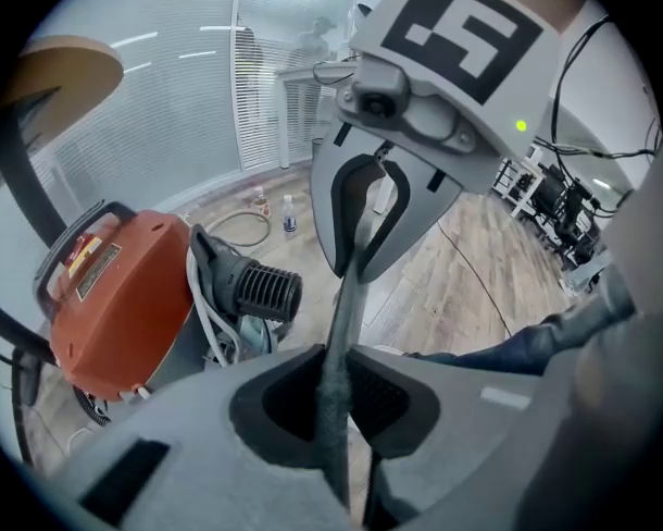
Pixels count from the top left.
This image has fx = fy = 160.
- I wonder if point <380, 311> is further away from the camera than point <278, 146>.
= No
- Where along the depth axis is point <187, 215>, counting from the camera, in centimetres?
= 76.7
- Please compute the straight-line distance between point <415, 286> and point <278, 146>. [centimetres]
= 141.8
